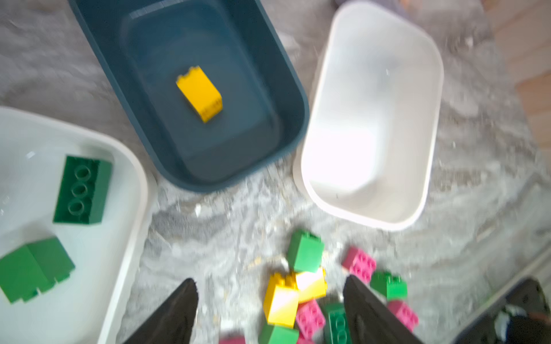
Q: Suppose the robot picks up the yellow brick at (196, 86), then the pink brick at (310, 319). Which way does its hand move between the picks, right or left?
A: Right
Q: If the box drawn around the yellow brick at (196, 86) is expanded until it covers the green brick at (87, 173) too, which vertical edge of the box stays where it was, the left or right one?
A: Right
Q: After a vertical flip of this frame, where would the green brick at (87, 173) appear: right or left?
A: Left
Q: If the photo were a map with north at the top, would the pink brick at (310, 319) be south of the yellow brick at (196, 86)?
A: Yes
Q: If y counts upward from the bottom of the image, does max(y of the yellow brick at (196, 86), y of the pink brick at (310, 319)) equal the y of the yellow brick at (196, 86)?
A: Yes
